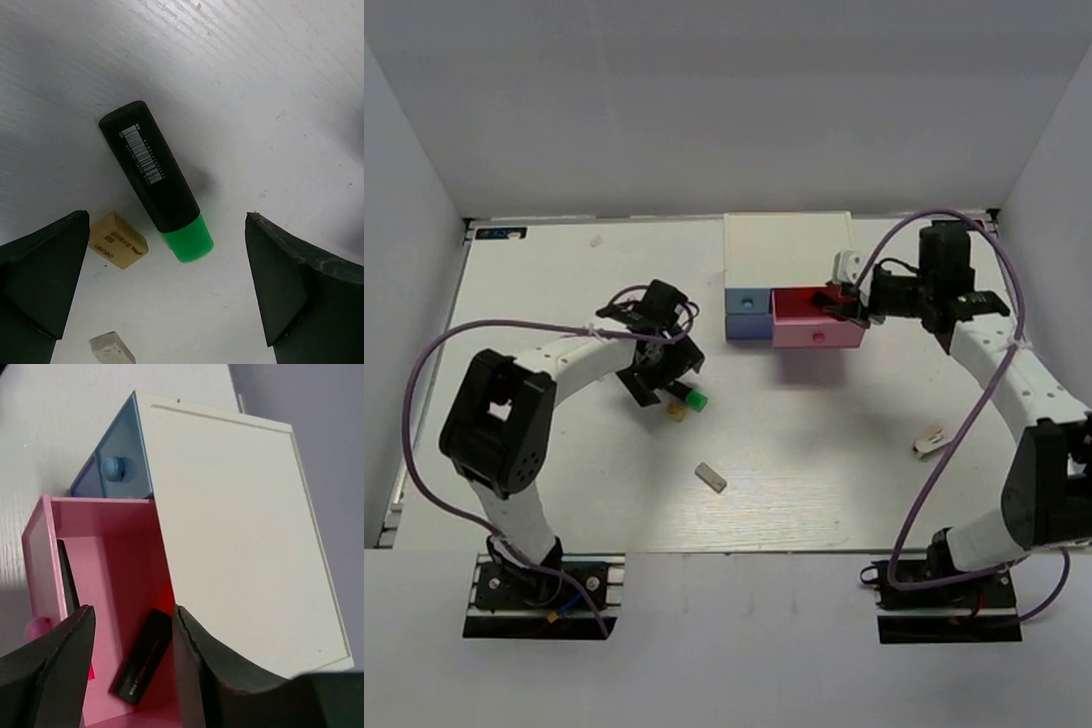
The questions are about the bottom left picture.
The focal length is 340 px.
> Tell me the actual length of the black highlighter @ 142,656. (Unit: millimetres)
That's around 74 millimetres.
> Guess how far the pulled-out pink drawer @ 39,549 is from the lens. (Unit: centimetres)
The pulled-out pink drawer @ 39,549 sits about 21 centimetres away.
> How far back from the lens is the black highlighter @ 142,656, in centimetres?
It's 26 centimetres away.
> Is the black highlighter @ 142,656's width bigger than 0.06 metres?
No.
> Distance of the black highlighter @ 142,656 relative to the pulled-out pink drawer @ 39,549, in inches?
Estimated: 4 inches.
